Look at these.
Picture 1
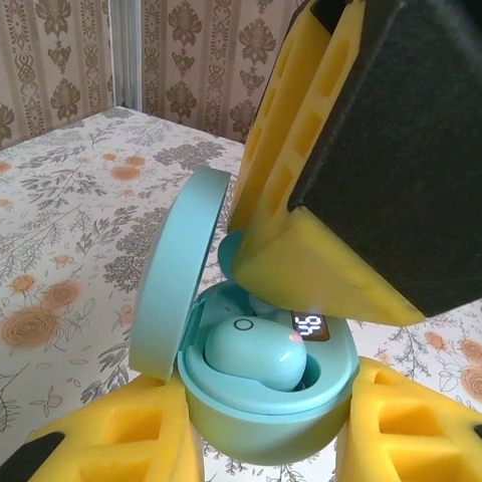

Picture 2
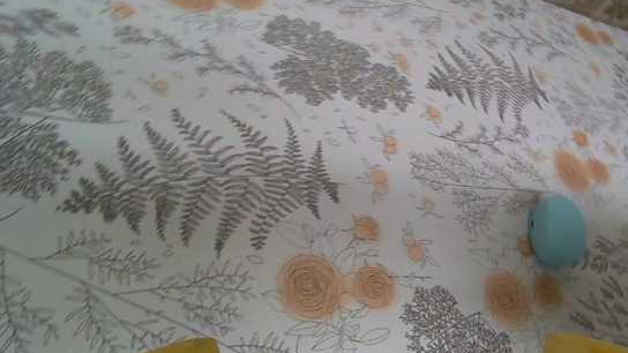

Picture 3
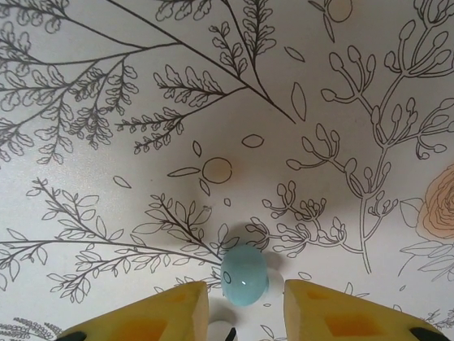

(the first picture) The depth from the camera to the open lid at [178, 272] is 6.1 cm.
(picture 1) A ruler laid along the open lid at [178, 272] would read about 4.0 cm.
